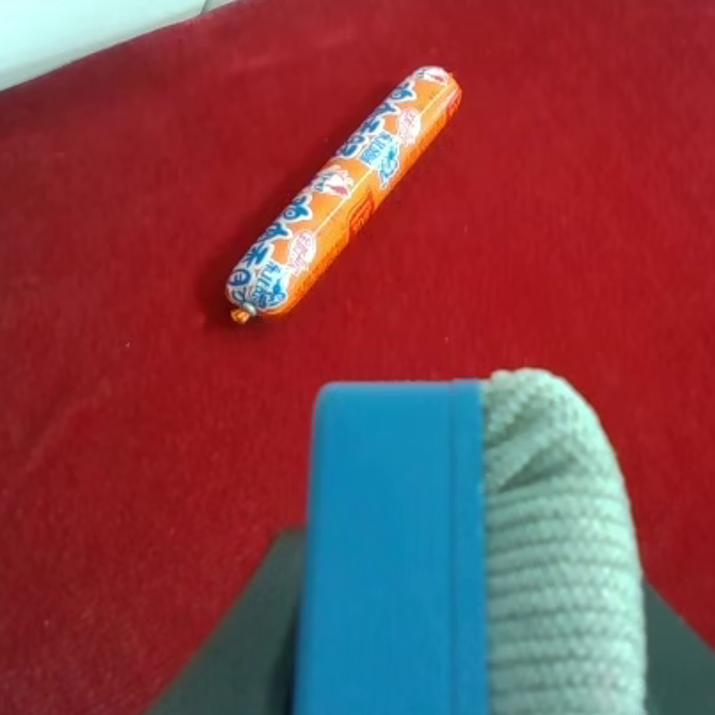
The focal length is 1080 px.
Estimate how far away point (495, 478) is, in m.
0.088
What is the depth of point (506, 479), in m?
0.088
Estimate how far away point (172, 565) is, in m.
0.381
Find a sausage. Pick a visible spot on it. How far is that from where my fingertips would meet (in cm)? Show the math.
Where the fingertips would meet: pixel (439, 605), depth ≈ 12.0 cm
Sausage: pixel (348, 194), depth ≈ 45.4 cm
Forward = object depth − fingertip depth = 45.4 − 12.0 = 33.4 cm
Right of the fingertips ≈ -2.8 cm
Down from the fingertips ≈ -9.5 cm
Straight-line distance = √(forward² + right² + down²) = √(33.4² + (-2.8)² + (-9.5)²) = 34.8 cm
